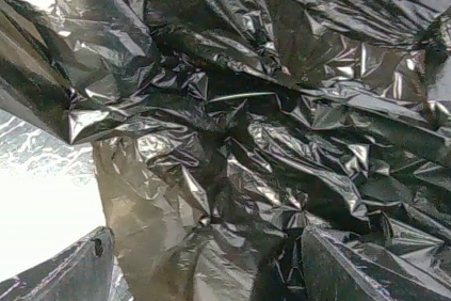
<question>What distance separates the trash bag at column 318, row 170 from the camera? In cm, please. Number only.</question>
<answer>15.4</answer>
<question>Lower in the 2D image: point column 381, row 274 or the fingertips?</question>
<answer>point column 381, row 274</answer>
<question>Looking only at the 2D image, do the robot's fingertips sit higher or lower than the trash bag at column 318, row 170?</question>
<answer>lower</answer>
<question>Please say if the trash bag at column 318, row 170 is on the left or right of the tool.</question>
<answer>right</answer>
